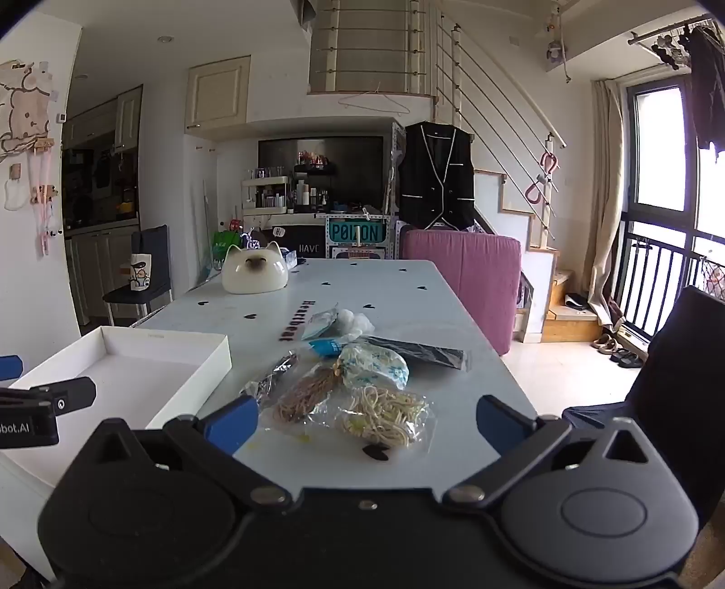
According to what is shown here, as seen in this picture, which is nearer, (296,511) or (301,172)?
(296,511)

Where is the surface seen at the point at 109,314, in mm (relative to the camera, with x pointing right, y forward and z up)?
(-1804, 1840, 0)

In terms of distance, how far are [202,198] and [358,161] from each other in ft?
3.928

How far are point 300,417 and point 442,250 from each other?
169.8 cm

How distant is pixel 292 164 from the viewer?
230.7 cm

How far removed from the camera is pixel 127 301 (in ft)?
5.658

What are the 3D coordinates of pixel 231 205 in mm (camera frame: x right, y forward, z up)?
(-1106, 2459, 878)

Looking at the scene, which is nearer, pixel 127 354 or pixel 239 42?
pixel 127 354

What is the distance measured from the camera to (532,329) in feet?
7.337

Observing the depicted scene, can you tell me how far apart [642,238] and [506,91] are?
1516 mm

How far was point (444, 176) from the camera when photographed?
185.8 centimetres

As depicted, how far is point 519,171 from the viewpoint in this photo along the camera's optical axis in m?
1.887

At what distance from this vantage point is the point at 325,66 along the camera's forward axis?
1702 mm

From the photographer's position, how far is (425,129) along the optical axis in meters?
1.774

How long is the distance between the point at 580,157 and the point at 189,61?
3.053 metres

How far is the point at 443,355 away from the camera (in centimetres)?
49.8
